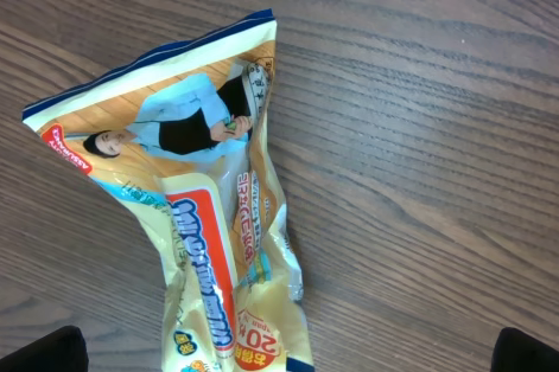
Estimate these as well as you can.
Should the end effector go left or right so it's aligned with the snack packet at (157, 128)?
Left, as far as I can tell.

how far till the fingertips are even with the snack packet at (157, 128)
Roughly 10.4 centimeters ahead of the tips.

